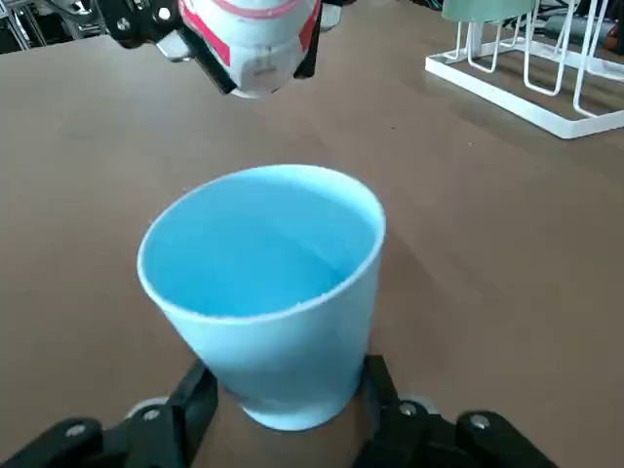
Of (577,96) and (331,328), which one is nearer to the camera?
(331,328)

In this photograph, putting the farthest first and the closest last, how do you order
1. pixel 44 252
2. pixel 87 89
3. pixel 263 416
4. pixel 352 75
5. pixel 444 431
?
1. pixel 87 89
2. pixel 352 75
3. pixel 44 252
4. pixel 263 416
5. pixel 444 431

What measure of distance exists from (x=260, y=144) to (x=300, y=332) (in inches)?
11.27

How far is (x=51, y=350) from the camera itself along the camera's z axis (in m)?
0.198

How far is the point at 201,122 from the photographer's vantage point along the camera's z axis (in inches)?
16.75

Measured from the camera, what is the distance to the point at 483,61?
440 mm

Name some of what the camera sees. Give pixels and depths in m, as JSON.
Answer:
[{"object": "cup", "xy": [263, 293], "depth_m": 0.171}, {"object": "bottle", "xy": [252, 38], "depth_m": 0.153}]

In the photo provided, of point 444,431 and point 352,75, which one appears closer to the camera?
point 444,431

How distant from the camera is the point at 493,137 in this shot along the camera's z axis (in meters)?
0.315

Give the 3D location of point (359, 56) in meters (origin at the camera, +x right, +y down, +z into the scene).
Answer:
(0.067, -0.263, 0.550)

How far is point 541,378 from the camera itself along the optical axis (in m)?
0.155

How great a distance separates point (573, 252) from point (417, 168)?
12.3cm

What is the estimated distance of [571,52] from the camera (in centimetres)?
40.5

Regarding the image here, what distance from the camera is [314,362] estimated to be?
113 mm

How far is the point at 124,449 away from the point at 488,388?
0.135 metres

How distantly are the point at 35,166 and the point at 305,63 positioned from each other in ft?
1.134

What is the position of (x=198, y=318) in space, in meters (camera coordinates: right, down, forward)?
(-0.029, 0.021, 0.096)

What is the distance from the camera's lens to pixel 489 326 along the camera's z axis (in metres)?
0.177
